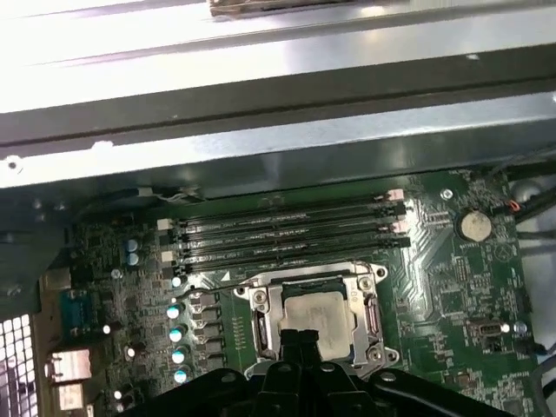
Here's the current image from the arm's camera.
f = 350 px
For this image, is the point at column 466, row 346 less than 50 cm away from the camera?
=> Yes.
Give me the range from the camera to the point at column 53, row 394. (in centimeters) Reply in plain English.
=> The estimated depth of the point at column 53, row 394 from the camera is 19.9 cm.
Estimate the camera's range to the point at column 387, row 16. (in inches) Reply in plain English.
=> The range from the camera to the point at column 387, row 16 is 10.5 in.
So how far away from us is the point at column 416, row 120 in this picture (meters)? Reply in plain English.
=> Seen from the camera, the point at column 416, row 120 lies at a depth of 0.085 m.
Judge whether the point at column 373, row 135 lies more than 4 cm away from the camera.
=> Yes.
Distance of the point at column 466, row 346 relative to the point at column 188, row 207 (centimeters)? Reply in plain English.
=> The segment joining the point at column 188, row 207 and the point at column 466, row 346 has a length of 20.8 cm.
